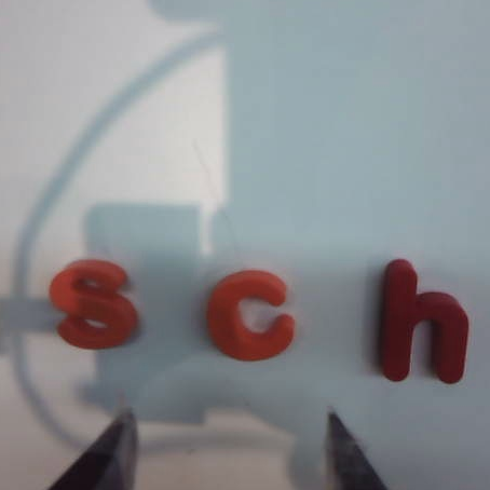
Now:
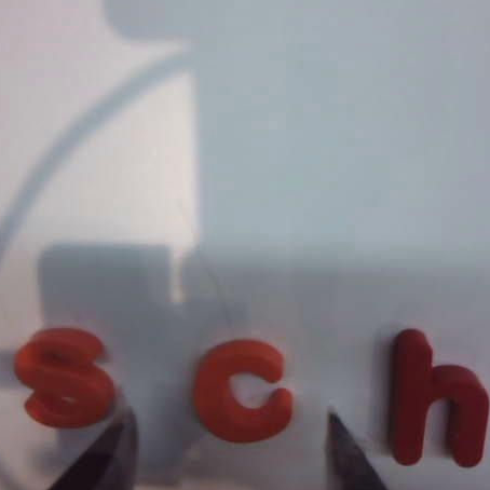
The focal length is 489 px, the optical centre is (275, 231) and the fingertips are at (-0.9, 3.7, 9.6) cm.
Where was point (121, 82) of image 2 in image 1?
[158, 55]
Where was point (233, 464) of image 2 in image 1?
[242, 383]
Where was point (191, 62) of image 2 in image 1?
[220, 39]
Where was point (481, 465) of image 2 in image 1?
[464, 382]
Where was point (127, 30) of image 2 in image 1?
[168, 12]
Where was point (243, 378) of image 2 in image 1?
[251, 302]
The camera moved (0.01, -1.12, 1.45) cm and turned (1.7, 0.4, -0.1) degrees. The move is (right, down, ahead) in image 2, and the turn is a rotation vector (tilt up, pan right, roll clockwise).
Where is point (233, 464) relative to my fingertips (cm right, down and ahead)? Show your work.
Match in image 1: (242, 383)
Lens distortion: small
Corrected for the turn = (242, 383) rotated by (-1.7, -0.4, 0.1) degrees = (238, 399)
Parallax in y = 399 − 464 = -65 px
Pixels from centre = 399 − 231 = 168 px
Depth = (focal length × move down − pixels from centre × move ahead) / parallax = (489 × (-1.12) − 168 × 1.45) / (-65) = (-547.68 − 243.6) / (-65) = -791.28 / (-65) = 12.2 cm
Right of the camera = (x − centre x) × depth / focal length = (233 − 275) × 12.2 / 489 = -1.0 cm
Down from the camera = (y − centre y) × depth / focal length = (464 − 231) × 12.2 / 489 = 5.8 cm
Offset = (right, down, depth) − fingertips = (-1.0, 5.8, 12.2) − (-0.9, 3.7, 9.6) = (-0.1, 2.1, 2.6) cm
If I closed now, would that point be between the fingertips? no
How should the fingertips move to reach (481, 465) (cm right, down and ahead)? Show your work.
Match in image 1: (464, 382)
Lens distortion: small
Corrected for the turn = (464, 382) rotated by (-1.7, -0.4, 0.1) degrees = (462, 398)
Parallax in y = 398 − 465 = -67 px
Pixels from centre = 398 − 231 = 167 px
Depth = (focal length × move down − pixels from centre × move ahead) / parallax = (489 × (-1.12) − 167 × 1.45) / (-67) = (-547.68 − 242.15) / (-67) = -789.83 / (-67) = 11.8 cm
Right of the camera = (x − centre x) × depth / focal length = (481 − 275) × 11.8 / 489 = 5.0 cm
Down from the camera = (y − centre y) × depth / focal length = (465 − 231) × 11.8 / 489 = 5.6 cm
Offset = (right, down, depth) − fingertips = (5.0, 5.6, 11.8) − (-0.9, 3.7, 9.6) = (5.9, 1.9, 2.2) cm
If I closed now, would that point be between the fingertips? no
